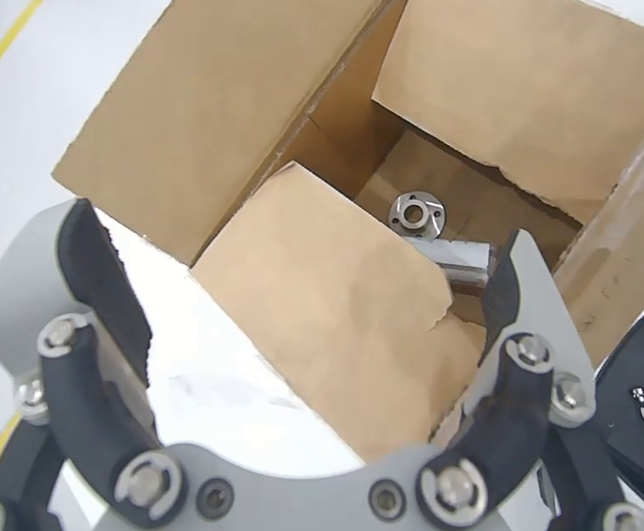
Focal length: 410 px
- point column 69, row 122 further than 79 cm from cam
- yes
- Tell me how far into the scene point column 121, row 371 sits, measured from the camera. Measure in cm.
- 8.6 cm
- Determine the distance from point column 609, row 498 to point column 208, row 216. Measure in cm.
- 28.1 cm
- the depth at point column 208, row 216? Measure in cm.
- 30.6 cm
